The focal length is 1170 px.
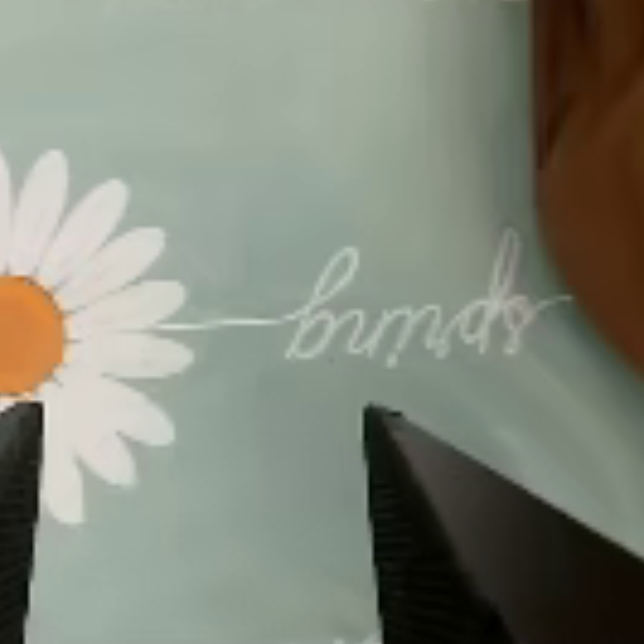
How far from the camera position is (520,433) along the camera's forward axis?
42.9cm

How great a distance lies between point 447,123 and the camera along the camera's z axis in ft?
1.37

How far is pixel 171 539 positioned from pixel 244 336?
70 millimetres

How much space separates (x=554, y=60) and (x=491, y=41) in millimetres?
23

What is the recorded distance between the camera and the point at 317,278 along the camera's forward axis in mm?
395

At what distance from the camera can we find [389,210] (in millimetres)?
407

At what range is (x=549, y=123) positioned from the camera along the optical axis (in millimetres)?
422

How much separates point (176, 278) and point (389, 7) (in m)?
0.12

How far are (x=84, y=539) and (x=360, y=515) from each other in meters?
0.10

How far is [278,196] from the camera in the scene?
1.276 feet

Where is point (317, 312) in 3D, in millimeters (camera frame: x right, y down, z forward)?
(-2, -3, 395)

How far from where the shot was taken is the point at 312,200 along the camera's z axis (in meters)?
0.39

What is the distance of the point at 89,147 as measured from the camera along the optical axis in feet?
1.19

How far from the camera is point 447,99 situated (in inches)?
16.41

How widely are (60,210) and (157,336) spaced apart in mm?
51

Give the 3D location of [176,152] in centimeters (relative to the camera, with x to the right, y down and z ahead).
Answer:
(-4.7, -5.5, 37.4)

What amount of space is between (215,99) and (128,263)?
0.06 meters

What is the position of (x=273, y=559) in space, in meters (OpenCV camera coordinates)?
(-0.016, 0.078, 0.389)
